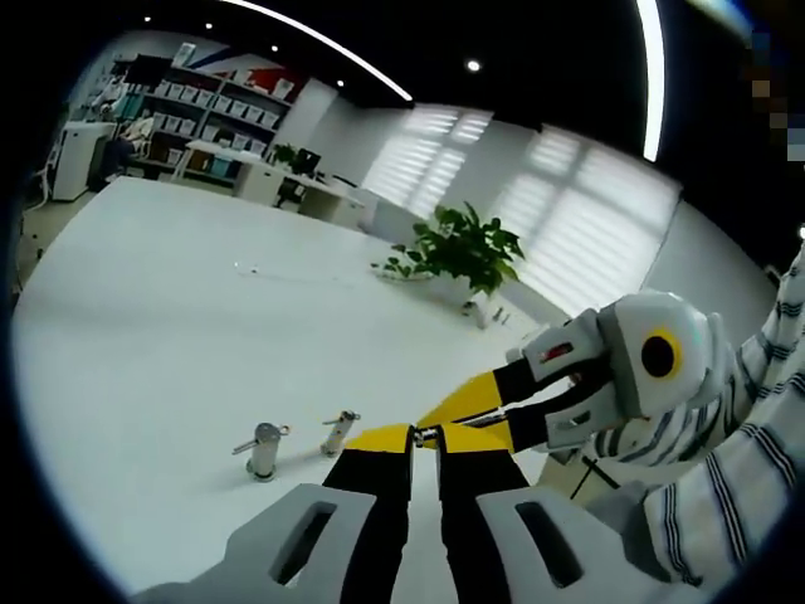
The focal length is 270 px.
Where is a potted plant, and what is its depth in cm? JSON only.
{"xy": [468, 252], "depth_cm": 84.0}
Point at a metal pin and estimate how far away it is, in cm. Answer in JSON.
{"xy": [347, 418], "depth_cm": 21.1}
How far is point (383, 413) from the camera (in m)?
0.326
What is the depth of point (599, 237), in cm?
202.3
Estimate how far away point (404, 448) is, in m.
0.086
